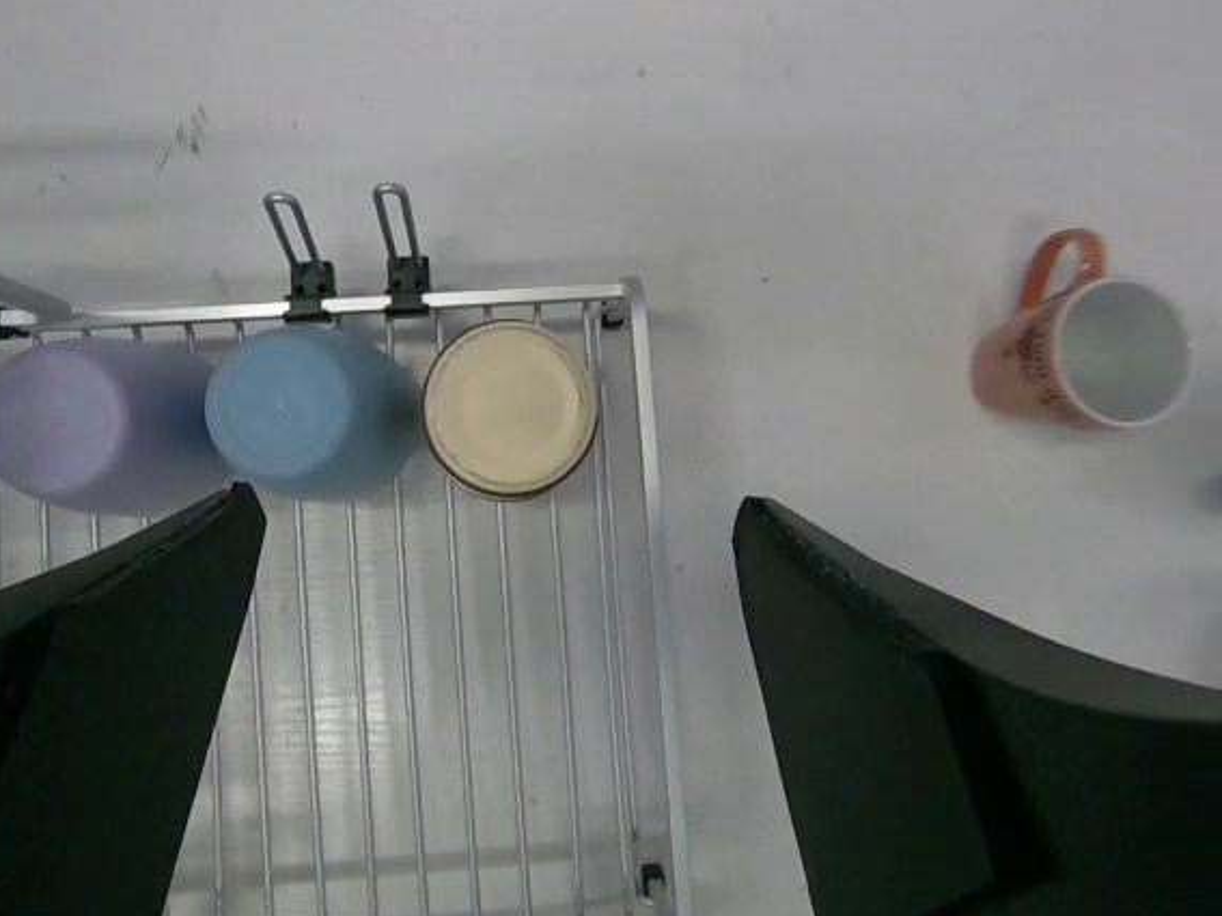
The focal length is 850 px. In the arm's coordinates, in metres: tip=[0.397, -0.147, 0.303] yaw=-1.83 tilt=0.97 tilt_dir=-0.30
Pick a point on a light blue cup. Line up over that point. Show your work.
Light blue cup: at (309, 406)
Going straight down, the gripper lands at: (486, 496)
Offset right in the picture ≈ -0.062 m
Offset up in the picture ≈ 0.030 m
Picture right, in the arm's axes = (cos(yaw), sin(yaw)) = (cos(-1.83), sin(-1.83)) = (-0.256, -0.967)
Picture up, in the arm's axes = (-sin(yaw), cos(yaw)) = (0.967, -0.256)
Move = offset right × picture right + offset up × picture up = -0.062 × (-0.256, -0.967) + 0.030 × (0.967, -0.256) = (0.045, 0.052) m
New position = tip + move = (0.397, -0.147) + (0.045, 0.052) = (0.442, -0.095) m
Length of the move = √(0.045² + 0.052²) = 0.069 m
Already lined up (within 0.02 m)? 0.069 ≥ 0.02, so no
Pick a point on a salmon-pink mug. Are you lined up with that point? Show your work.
Salmon-pink mug: at (1095, 356)
Going straight down, the gripper lands at: (486, 496)
Offset right in the picture ≈ 0.303 m
Offset up in the picture ≈ 0.071 m
Picture right, in the arm's axes = (cos(yaw), sin(yaw)) = (cos(-1.83), sin(-1.83)) = (-0.256, -0.967)
Picture up, in the arm's axes = (-sin(yaw), cos(yaw)) = (0.967, -0.256)
Move = offset right × picture right + offset up × picture up = 0.303 × (-0.256, -0.967) + 0.071 × (0.967, -0.256) = (-0.009, -0.311) m
New position = tip + move = (0.397, -0.147) + (-0.009, -0.311) = (0.388, -0.458) m
Length of the move = √((-0.009)² + (-0.311)²) = 0.311 m
Lined up (within 0.02 m)? 0.311 ≥ 0.02, so no
